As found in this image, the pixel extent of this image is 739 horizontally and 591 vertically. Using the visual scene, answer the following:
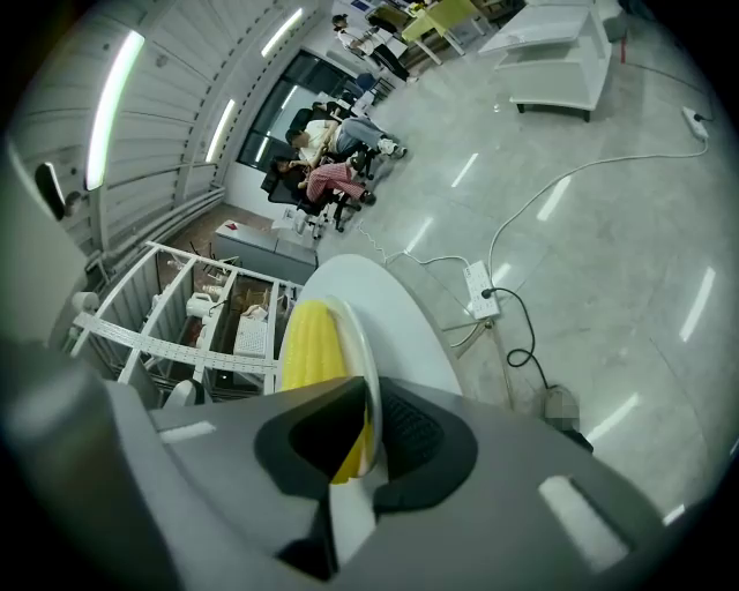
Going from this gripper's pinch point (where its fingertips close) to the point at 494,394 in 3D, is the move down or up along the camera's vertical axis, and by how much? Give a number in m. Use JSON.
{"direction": "down", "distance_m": 0.298}

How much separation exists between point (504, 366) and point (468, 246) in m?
0.510

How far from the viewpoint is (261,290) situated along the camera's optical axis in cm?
178.6

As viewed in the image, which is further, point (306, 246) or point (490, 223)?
point (306, 246)

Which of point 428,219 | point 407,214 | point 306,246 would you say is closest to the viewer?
point 428,219

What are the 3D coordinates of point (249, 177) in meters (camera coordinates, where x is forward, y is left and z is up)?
(3.287, 2.977, 2.872)

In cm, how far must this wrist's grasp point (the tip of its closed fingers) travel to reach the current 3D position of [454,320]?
68.1

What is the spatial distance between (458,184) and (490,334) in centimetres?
79.0

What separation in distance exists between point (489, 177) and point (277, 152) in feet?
15.522

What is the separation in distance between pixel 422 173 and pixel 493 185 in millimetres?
610

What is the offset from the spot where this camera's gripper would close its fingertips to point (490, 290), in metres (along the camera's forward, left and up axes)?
(0.438, -0.424, 0.066)

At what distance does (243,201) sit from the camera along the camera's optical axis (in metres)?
3.561

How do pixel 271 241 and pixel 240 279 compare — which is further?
pixel 271 241

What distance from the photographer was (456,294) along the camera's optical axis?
0.706 m

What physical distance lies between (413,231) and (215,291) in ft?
5.187

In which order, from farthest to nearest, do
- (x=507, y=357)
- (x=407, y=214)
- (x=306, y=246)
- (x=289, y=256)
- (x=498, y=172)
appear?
(x=306, y=246) > (x=289, y=256) > (x=407, y=214) > (x=498, y=172) > (x=507, y=357)

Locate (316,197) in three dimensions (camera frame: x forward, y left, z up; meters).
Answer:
(1.630, 0.564, 0.997)

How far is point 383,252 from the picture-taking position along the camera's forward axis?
4.002 feet

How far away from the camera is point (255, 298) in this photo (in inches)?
55.62

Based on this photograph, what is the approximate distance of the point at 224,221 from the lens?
2.903 metres

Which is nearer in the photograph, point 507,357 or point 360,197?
point 507,357

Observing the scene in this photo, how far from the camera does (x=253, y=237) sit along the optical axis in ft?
6.675

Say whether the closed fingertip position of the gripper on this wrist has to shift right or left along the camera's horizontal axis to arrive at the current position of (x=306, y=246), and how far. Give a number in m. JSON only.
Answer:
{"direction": "left", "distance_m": 1.084}

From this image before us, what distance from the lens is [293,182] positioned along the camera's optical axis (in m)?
1.636

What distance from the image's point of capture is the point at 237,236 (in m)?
1.847

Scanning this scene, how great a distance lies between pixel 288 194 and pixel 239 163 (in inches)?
129.22

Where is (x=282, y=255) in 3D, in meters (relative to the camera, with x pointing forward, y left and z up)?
(2.142, 1.183, 0.511)
